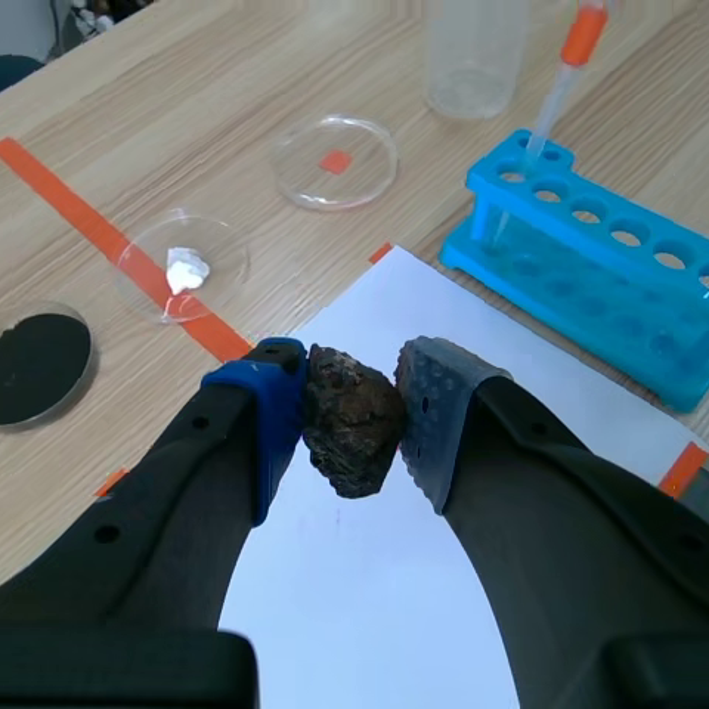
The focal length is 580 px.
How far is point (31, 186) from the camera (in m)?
0.447
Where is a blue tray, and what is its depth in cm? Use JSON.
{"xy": [690, 281], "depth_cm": 25.9}
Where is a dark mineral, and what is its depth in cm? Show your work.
Pixel: (356, 414)
Edges: (349, 497), (359, 361)
Size in the image = √((359 - 349)² + (497 - 361)²) = 136 px
True size ≈ 3.4 cm
Distance from the camera = focal length × true size / size in the image = 580 × 3.4 / 136 = 14.5 cm
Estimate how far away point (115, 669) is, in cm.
4.7
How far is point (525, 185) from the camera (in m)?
0.301
